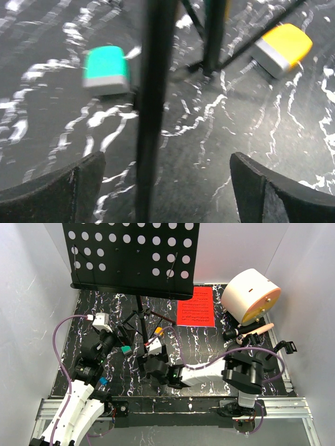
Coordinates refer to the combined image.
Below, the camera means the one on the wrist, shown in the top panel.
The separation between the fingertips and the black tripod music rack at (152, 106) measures 6 cm.
